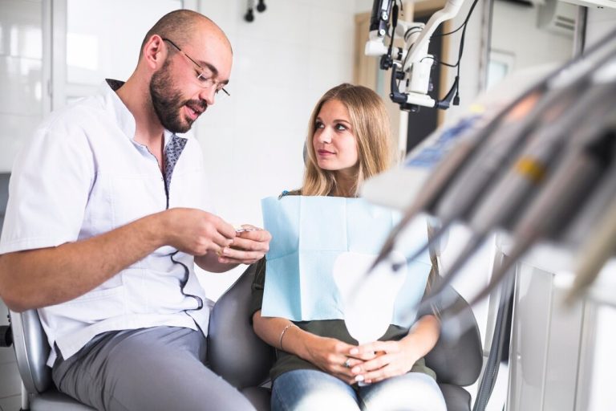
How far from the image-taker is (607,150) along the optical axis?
319 mm

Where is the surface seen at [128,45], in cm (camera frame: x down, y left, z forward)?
(-94, 105, 340)

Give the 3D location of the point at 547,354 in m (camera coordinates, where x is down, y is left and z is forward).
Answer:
(0.28, -0.45, 1.10)

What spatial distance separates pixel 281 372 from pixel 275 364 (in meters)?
0.06

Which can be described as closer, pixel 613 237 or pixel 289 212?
pixel 613 237

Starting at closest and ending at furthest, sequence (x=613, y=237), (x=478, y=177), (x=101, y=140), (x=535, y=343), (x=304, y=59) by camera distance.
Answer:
(x=613, y=237)
(x=478, y=177)
(x=535, y=343)
(x=101, y=140)
(x=304, y=59)

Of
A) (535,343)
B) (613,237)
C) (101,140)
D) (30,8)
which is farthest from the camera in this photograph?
(30,8)

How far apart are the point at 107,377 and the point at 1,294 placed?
0.28m

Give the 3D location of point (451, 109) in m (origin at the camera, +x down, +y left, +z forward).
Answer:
(-0.59, -0.88, 3.56)

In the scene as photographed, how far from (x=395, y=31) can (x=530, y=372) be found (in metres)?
0.99

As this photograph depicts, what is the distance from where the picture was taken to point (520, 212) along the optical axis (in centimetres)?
35

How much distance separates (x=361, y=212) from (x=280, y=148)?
8.53 ft

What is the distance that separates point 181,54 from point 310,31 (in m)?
2.78

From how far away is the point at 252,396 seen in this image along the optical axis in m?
1.38

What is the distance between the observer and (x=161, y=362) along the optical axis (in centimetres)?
119

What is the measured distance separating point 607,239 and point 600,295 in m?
0.21

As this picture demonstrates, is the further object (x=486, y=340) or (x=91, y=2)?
(x=91, y=2)

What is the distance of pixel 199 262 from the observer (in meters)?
1.63

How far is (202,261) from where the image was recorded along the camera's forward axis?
5.30 ft

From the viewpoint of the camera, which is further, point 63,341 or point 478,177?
point 63,341

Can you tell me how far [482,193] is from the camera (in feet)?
1.19

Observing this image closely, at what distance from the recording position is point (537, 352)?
44.4 inches

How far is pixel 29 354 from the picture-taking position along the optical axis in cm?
122
